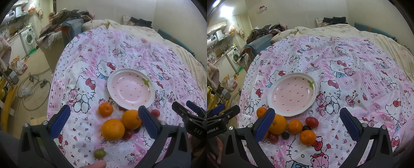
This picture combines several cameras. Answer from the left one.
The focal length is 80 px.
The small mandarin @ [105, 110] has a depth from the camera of 8.6 inches.
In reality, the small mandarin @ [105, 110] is 1.8 inches wide.
